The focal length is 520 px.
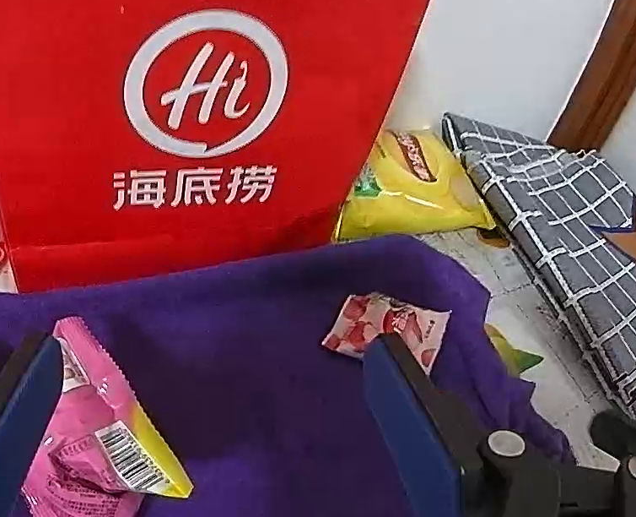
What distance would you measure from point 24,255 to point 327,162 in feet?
0.63

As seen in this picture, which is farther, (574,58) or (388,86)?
(574,58)

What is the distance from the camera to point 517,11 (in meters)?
0.47

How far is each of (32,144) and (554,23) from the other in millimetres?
550

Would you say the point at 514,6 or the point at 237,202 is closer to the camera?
the point at 237,202

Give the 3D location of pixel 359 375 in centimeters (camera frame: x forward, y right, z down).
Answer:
(33.5, 2.9, 7.6)

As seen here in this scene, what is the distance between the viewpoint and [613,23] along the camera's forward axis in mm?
541

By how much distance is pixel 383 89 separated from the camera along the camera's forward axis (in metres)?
0.29

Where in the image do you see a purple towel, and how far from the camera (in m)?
(272, 429), 0.294 m

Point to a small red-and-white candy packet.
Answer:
[382, 323]

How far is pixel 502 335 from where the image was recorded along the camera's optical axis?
1.311 ft

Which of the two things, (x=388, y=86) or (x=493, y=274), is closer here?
(x=388, y=86)

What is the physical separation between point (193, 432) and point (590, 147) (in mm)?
641

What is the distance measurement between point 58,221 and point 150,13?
0.434 ft

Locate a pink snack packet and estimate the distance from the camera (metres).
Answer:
(88, 454), 0.194 metres

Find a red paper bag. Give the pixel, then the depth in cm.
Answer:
[188,65], 22.6 cm

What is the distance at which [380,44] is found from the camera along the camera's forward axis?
0.851 feet

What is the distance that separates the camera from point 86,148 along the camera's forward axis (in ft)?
0.78

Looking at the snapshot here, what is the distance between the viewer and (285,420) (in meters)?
0.30

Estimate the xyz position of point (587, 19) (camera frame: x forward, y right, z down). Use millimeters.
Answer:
(533, 350, -276)

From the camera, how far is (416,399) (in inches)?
3.73
